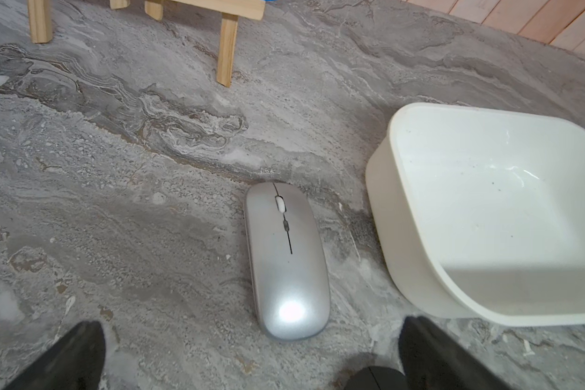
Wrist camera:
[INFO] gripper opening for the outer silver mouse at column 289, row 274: 2.1 inches
